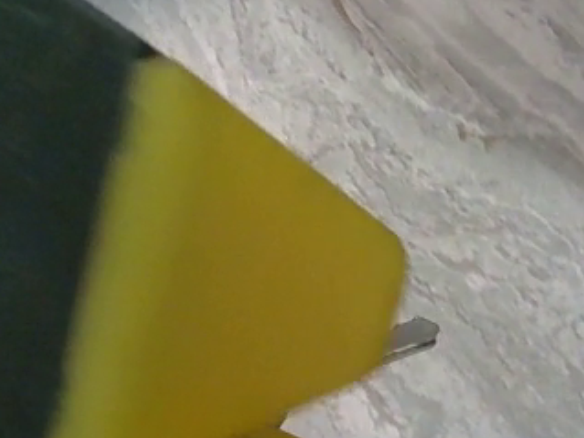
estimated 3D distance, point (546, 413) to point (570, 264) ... 0.039 meters
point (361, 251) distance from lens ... 0.068 meters
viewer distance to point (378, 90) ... 0.215 meters
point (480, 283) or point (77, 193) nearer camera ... point (77, 193)
